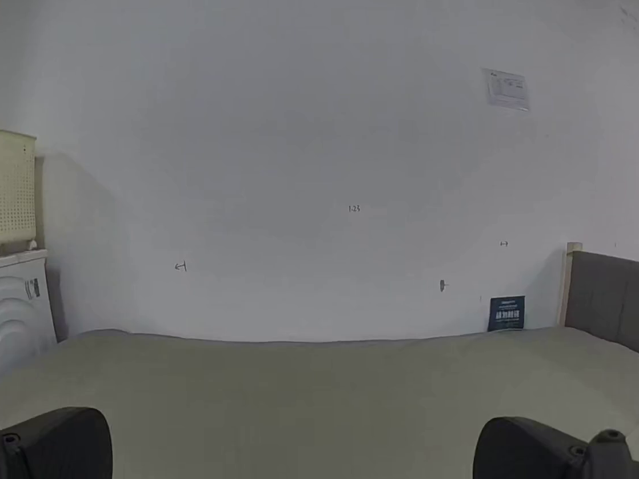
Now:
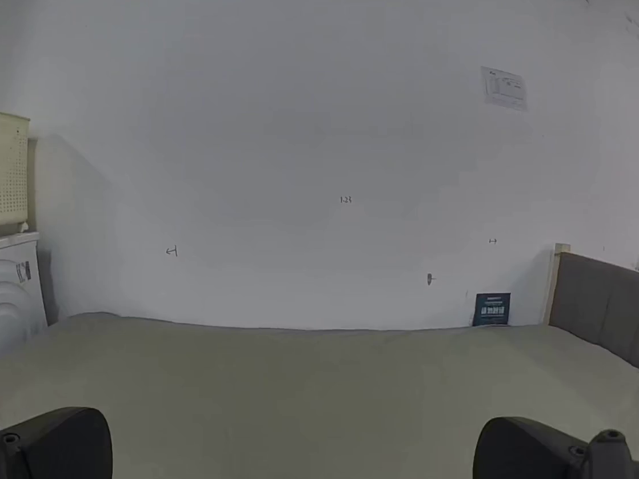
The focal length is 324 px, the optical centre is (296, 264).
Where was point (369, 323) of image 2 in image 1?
[383, 333]
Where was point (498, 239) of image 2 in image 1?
[509, 242]
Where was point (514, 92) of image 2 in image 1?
[516, 93]
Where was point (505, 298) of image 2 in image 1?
[519, 301]
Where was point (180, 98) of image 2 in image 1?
[184, 113]
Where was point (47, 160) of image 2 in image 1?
[54, 179]
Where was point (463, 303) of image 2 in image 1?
[478, 309]
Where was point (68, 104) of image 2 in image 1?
[74, 122]
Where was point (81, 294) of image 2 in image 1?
[91, 311]
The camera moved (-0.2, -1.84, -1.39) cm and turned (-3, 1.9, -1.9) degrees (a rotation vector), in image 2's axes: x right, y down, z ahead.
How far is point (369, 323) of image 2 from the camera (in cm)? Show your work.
In image 1: (383, 333)
Lens distortion: small
With the camera's turn undone = (383, 333) rotated by (3, -1.9, 1.9) degrees = (369, 318)
Parallax in y = 318 − 323 = -5 px, too small to triangulate
Estimated depth ≈ 120.2 cm
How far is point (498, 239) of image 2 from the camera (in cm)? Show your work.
In image 1: (509, 242)
Lens distortion: too large to triangulate
Estimated depth ≈ 113.6 cm
